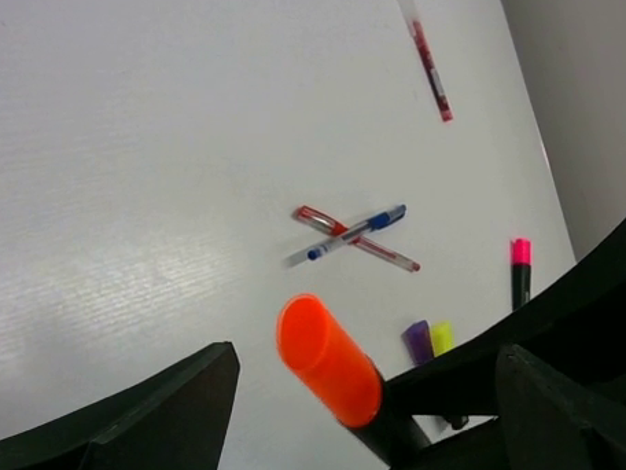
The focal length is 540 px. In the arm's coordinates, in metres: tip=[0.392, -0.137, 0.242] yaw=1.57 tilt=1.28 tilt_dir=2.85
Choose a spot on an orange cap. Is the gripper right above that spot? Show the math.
Orange cap: pixel (328, 359)
Spot straight below the gripper: (361, 354)
Gap right in the image ~ -0.017 m
Gap up in the image ~ -0.004 m
Image right, in the arm's axes = (cos(yaw), sin(yaw)) = (cos(1.57), sin(1.57)) = (0.001, 1.000)
Image up, in the arm's axes = (-sin(yaw), cos(yaw)) = (-1.000, 0.001)
Move = gap right * image right + gap up * image up = -0.017 * (0.001, 1.000) + (-0.004) * (-1.000, 0.001) = (0.004, -0.017) m
New position = tip + move = (0.392, -0.137) + (0.004, -0.017) = (0.396, -0.154) m
Length of the move = sqrt(0.004**2 + (-0.017)**2) = 0.017 m
Lined up (within 0.02 m)? 0.017 < 0.02, so yes
